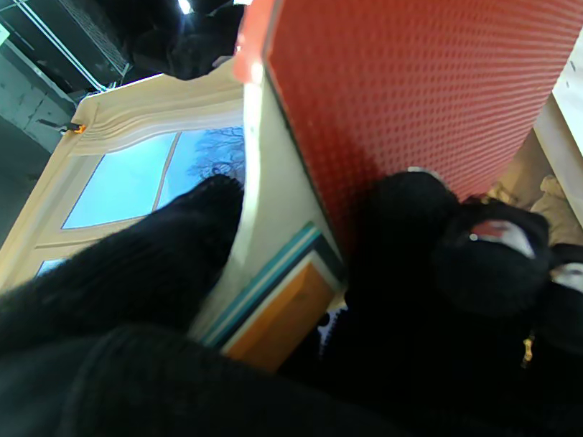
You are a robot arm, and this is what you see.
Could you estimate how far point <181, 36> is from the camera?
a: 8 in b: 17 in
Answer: a
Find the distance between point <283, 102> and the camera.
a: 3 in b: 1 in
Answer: a
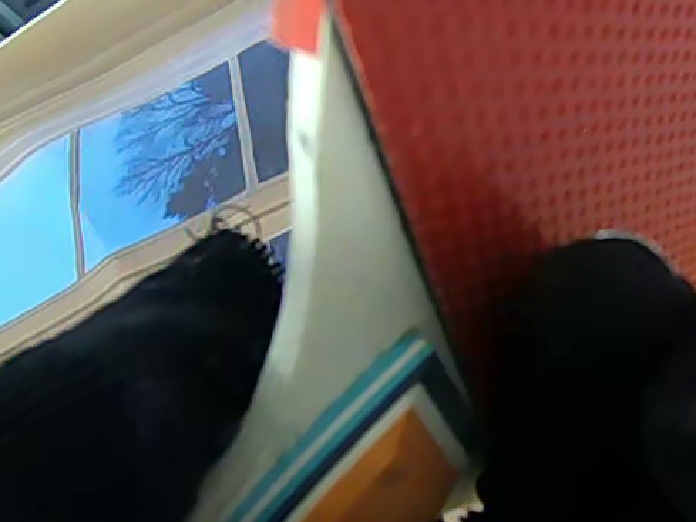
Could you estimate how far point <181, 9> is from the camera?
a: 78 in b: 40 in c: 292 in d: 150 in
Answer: b
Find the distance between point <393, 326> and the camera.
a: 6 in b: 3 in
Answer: b
